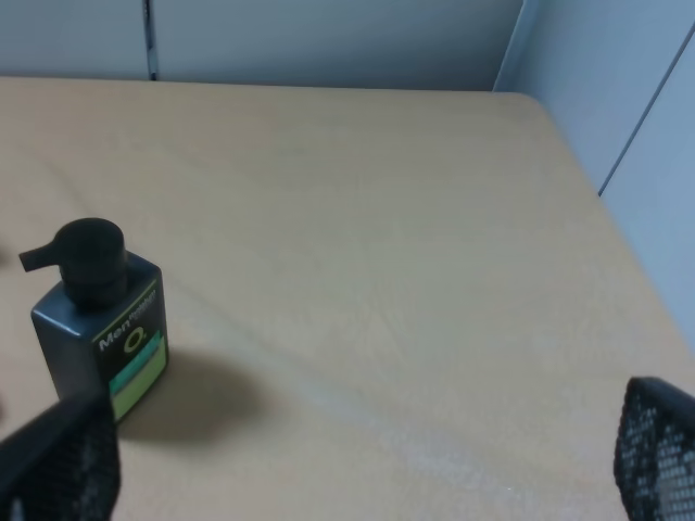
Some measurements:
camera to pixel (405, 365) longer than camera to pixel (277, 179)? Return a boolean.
false

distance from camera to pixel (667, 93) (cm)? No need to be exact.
52

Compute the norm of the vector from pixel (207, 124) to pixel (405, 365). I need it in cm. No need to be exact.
30

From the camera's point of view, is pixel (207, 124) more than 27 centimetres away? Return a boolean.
true

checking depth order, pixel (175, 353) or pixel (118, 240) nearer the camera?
pixel (118, 240)

